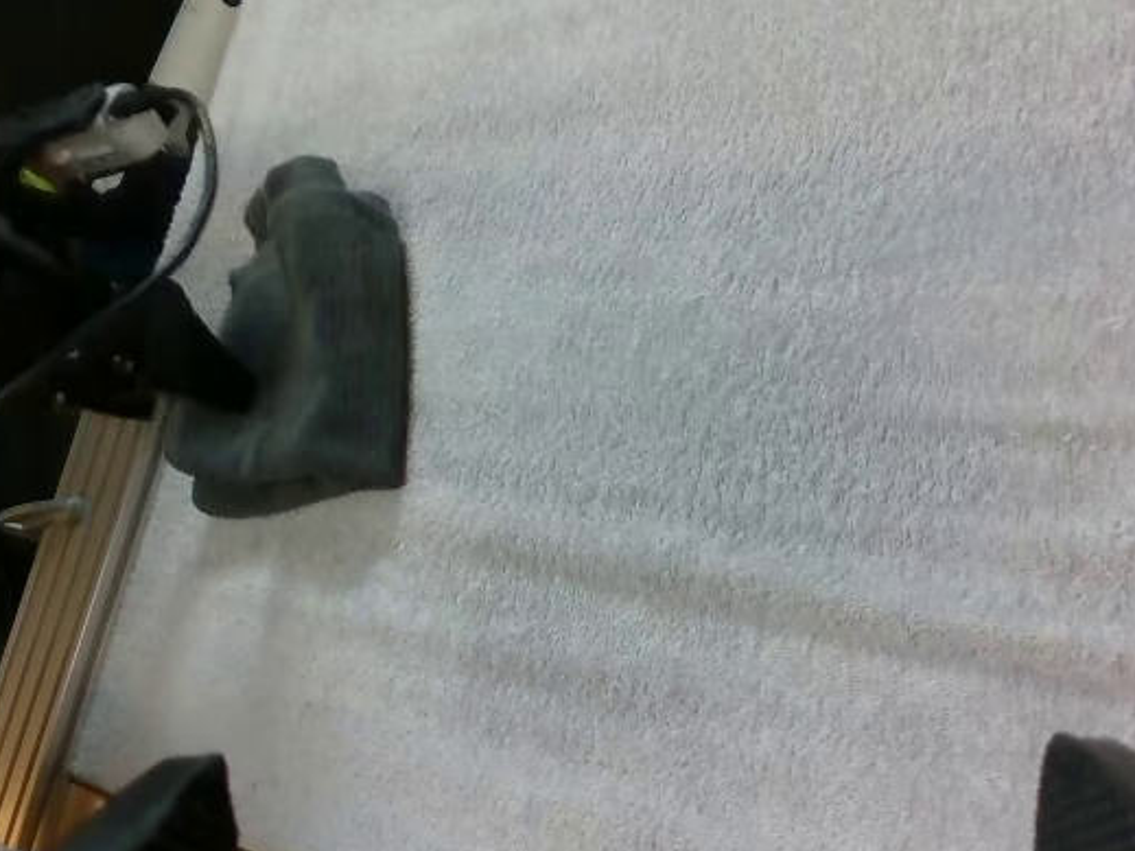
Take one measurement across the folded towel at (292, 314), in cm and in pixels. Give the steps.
Real span ≈ 16.6 cm
Edge pixels: (284, 509), (300, 157)
Span in the image = √((300 - 284)² + (509 - 157)²) = 352 px
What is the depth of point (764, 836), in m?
0.388
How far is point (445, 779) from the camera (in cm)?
47.5
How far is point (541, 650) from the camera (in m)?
0.462
